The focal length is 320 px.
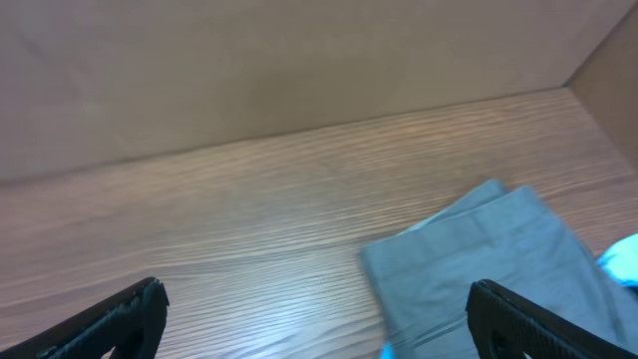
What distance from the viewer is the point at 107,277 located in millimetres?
354

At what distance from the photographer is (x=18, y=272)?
0.35 metres

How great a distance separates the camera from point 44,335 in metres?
0.06

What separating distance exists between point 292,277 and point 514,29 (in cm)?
38.7

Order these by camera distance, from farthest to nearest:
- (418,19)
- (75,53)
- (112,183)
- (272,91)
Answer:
(112,183)
(272,91)
(418,19)
(75,53)

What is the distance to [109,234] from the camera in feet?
1.24

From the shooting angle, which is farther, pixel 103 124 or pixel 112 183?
pixel 112 183

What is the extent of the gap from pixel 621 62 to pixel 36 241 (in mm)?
764

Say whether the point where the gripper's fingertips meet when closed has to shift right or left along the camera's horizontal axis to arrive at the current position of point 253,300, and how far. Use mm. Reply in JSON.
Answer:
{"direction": "left", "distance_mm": 66}

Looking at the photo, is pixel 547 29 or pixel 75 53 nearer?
pixel 75 53

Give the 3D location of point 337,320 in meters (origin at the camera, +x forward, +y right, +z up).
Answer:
(0.336, 0.022, -0.148)

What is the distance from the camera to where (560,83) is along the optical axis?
49.7 cm

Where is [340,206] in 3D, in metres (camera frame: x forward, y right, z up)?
(0.398, 0.030, -0.035)

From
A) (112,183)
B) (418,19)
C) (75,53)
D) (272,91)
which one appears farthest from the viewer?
(112,183)

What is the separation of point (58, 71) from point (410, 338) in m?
0.41

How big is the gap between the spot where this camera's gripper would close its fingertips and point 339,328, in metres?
0.27

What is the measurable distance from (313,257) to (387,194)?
4.80 inches

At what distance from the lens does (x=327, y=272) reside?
36.0 centimetres

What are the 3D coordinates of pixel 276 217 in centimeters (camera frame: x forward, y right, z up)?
(39.0, -4.7, -4.8)

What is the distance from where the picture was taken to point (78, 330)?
6.3cm

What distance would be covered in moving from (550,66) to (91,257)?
25.42 inches

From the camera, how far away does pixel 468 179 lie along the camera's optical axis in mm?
419

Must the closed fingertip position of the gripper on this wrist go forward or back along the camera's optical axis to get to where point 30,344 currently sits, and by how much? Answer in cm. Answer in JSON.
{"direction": "back", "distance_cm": 3.7}

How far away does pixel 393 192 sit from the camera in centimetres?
40.8

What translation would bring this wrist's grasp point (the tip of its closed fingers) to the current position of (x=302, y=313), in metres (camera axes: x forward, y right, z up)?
(0.244, -0.014, -0.107)

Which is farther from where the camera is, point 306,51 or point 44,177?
point 44,177

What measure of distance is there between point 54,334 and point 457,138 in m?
0.47
